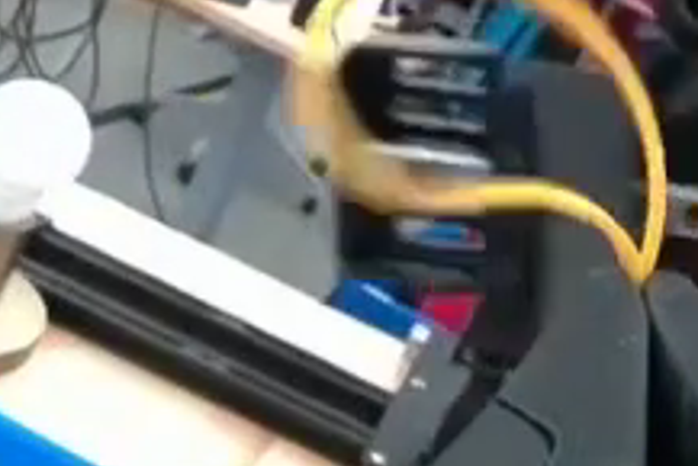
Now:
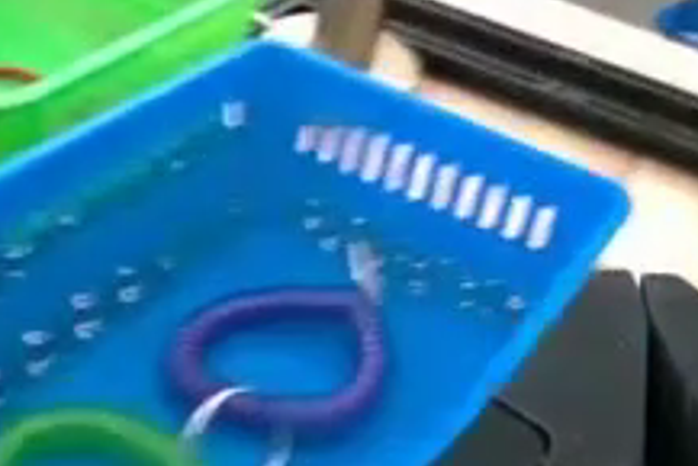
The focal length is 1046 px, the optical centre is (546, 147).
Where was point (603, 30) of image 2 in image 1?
[263, 294]
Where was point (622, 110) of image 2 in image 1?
[266, 382]
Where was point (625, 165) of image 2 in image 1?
[258, 442]
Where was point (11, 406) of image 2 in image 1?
out of view
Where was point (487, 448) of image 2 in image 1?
on the gripper
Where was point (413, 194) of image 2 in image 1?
out of view
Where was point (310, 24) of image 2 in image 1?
out of view
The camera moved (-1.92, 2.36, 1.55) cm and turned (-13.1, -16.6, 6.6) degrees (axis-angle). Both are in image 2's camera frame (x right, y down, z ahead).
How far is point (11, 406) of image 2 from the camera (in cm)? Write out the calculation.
In image 1: out of view, so can't triangulate
Depth by eye ≈ 22.4 cm
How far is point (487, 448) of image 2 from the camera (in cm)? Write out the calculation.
In image 1: it moves with the camera, so can't triangulate
Depth by eye ≈ 6.8 cm
